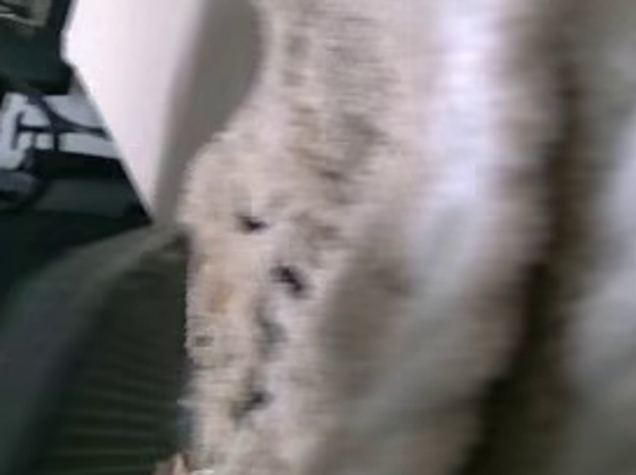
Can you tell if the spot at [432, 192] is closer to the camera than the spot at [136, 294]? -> yep
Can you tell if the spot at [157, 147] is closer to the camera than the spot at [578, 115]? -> nope
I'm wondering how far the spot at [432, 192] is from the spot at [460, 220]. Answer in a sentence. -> The estimated distance from the spot at [432, 192] to the spot at [460, 220] is 3 mm.
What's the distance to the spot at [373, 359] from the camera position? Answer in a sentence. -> From the lens, the spot at [373, 359] is about 71 mm away.
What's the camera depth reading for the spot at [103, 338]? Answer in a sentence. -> The distance from the camera to the spot at [103, 338] comes out to 81 mm.
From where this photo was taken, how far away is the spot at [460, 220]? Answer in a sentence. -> The spot at [460, 220] has a depth from the camera of 67 mm.
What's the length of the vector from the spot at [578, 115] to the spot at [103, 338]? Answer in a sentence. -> The Euclidean distance from the spot at [578, 115] to the spot at [103, 338] measures 44 mm.
